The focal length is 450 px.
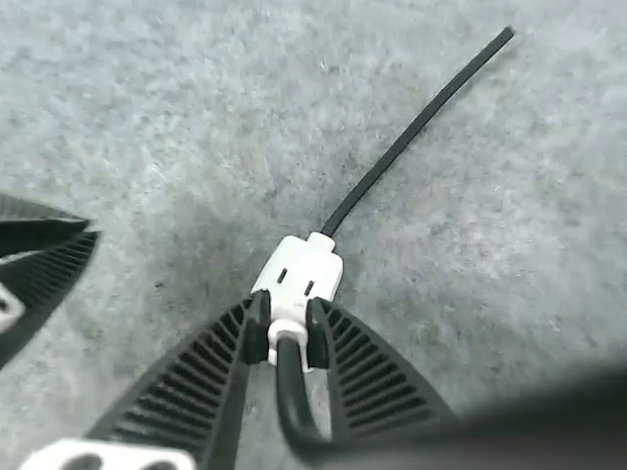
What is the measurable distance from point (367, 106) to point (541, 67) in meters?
0.084

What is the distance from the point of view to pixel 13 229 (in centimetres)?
14.5

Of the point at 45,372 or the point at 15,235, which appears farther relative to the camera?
the point at 45,372

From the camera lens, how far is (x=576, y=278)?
7.28 inches

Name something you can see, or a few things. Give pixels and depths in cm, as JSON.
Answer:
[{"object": "white outlet socket", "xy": [301, 266], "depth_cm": 17.9}, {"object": "white two-prong plug", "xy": [289, 341], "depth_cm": 11.8}]

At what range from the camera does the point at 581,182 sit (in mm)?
197

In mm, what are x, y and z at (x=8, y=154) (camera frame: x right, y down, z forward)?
(-162, -43, 245)

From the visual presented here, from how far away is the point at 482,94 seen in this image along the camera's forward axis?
21.6 cm

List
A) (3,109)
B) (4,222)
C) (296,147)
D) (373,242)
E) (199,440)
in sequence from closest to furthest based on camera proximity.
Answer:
(199,440) < (4,222) < (373,242) < (296,147) < (3,109)

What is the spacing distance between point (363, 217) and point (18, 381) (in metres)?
0.170

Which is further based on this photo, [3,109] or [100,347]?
[3,109]

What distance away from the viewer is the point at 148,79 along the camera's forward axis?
246 millimetres

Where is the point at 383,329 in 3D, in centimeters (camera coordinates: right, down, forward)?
(2.9, 3.9, 19.0)

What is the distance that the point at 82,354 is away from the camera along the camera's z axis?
8.05 inches

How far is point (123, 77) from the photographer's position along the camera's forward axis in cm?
24.9

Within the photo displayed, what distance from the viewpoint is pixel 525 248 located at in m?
0.191

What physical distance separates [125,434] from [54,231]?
104mm

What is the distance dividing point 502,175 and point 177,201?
0.496 feet
